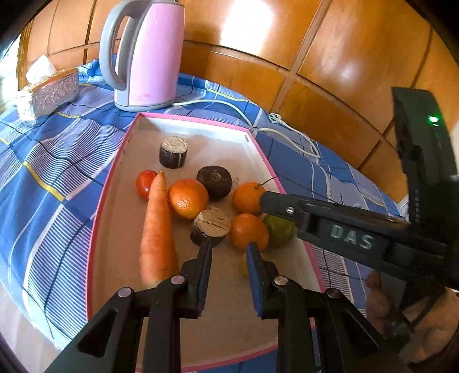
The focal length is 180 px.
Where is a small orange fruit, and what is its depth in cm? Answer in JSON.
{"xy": [188, 197], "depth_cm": 14.7}
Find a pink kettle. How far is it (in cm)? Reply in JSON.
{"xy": [144, 75], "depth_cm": 23.5}
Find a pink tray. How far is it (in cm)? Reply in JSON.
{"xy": [228, 334], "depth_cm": 10.9}
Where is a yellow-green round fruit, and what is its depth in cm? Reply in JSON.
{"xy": [281, 229], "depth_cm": 16.4}
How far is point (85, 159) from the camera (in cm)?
17.1
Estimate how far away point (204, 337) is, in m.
0.103
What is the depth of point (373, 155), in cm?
46.0
